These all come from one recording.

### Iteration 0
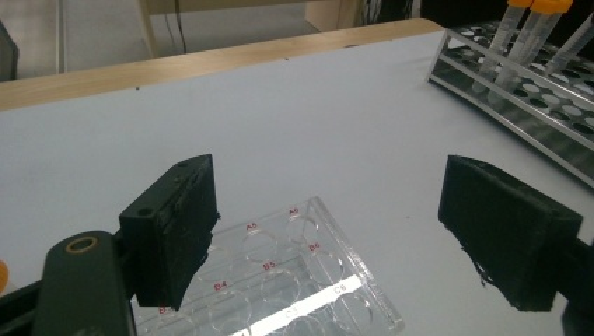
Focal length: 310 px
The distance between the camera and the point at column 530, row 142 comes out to 32.9 cm.
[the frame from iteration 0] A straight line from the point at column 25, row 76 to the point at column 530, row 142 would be 202.1 cm long.

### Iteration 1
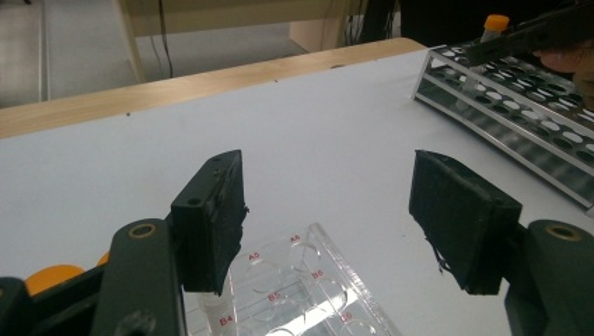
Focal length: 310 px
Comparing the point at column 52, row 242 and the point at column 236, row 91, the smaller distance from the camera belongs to the point at column 52, row 242.
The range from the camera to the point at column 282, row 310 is 14.3 cm.
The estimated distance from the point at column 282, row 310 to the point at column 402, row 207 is 18.3 cm.
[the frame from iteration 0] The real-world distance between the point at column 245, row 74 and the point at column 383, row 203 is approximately 24.5 cm.
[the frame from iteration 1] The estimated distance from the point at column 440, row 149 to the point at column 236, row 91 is 27.0 cm.
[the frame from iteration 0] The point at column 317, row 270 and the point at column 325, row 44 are 46.1 cm apart.
